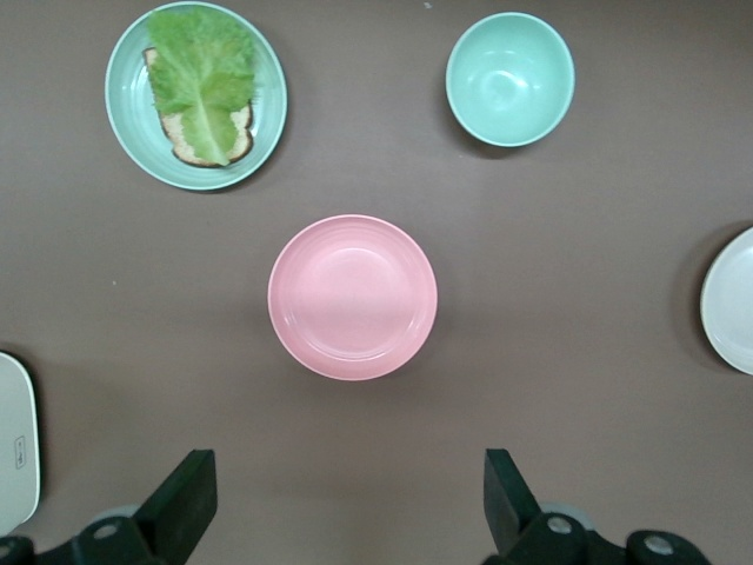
1. The pink plate at (354, 297) width? Round it.
About 20 cm across.
2. Length of the straight line joining the pink plate at (354, 297) and the beige plate at (732, 301)? Round it.
About 46 cm, straight-line.
3. Please tell me the depth of the beige plate at (732, 301) as seen from the camera. Round it.
That's 55 cm.
